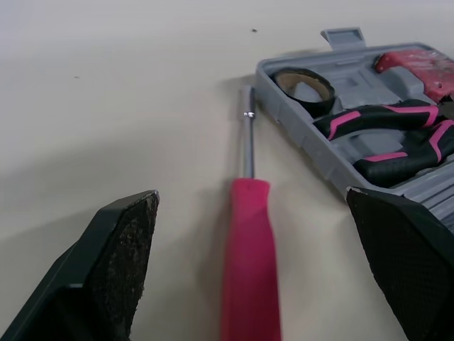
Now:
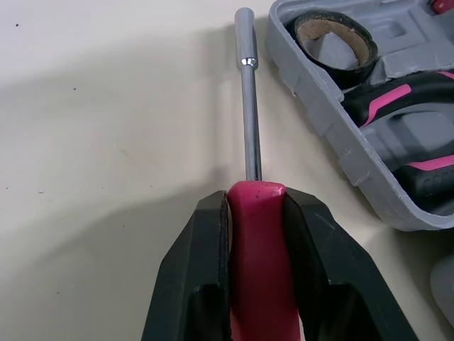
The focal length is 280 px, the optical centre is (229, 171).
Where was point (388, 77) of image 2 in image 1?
[344, 108]
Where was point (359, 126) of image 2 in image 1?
[325, 137]
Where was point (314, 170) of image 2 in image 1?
[296, 173]
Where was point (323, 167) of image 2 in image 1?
[303, 171]
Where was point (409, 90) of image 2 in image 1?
[359, 115]
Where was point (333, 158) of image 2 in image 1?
[310, 165]
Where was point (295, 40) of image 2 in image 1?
[276, 83]
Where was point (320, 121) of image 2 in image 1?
[297, 136]
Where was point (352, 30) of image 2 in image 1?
[316, 79]
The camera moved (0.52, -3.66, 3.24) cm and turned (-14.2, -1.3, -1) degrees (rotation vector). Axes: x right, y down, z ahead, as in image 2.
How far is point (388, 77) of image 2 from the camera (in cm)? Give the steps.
Match in image 1: (344, 108)
Lens distortion: small
With the camera's turn undone = (344, 108) rotated by (14.2, 1.3, 1) degrees = (365, 30)
Disparity in y = 30 - 77 = -47 px
Pixels from centre = 30 - 171 = -141 px
Depth = (focal length · move down - pixels from centre · move ahead) / disparity = (280 · (-3.66) - (-141) · 3.24) / (-47) = (-1024.8 - (-456.84)) / (-47) = -567.96 / (-47) = 12.1 cm
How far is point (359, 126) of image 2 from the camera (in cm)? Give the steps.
Match in image 1: (325, 137)
Lens distortion: small
With the camera's turn undone = (325, 137) rotated by (14.2, 1.3, 1) degrees = (340, 64)
Disparity in y = 64 - 126 = -62 px
Pixels from centre = 64 - 171 = -107 px
Depth = (focal length · move down - pixels from centre · move ahead) / disparity = (280 · (-3.66) - (-107) · 3.24) / (-62) = (-1024.8 - (-346.68)) / (-62) = -678.12 / (-62) = 10.9 cm
